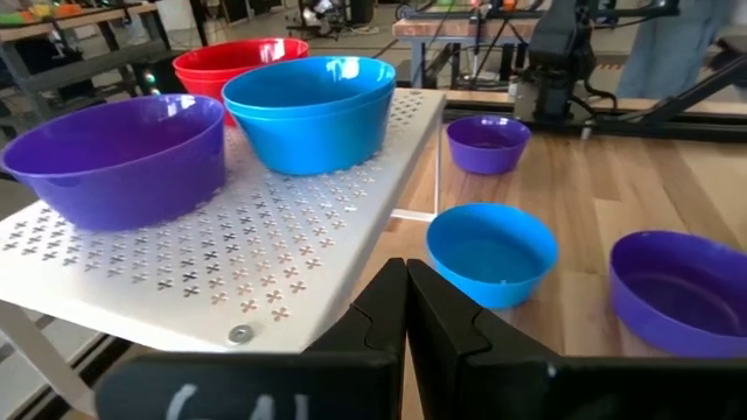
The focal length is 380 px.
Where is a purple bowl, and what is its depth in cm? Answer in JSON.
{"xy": [156, 139], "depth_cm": 27.8}
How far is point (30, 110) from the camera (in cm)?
252.6
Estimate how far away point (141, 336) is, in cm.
17.2
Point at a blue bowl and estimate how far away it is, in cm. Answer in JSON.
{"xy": [312, 86], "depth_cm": 31.4}
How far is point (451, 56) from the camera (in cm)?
254.6
